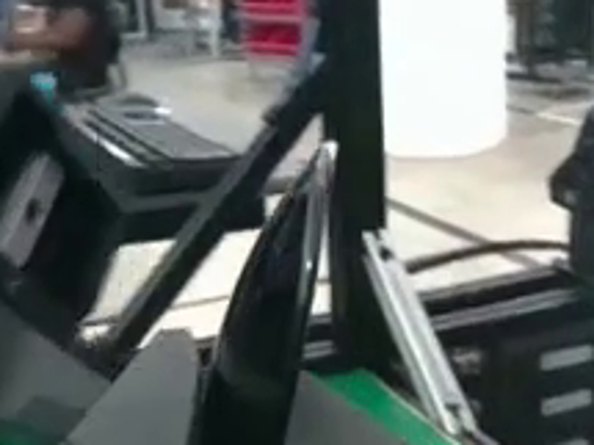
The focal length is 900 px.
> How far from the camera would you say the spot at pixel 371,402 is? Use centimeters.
70.4 cm
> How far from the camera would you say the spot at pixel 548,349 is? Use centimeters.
83.8 cm
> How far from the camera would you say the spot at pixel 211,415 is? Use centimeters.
8.9 cm
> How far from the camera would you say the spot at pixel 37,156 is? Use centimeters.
19.3 cm
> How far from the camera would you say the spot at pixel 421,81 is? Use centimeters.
389.9 cm
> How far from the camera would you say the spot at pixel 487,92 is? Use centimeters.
396.9 cm
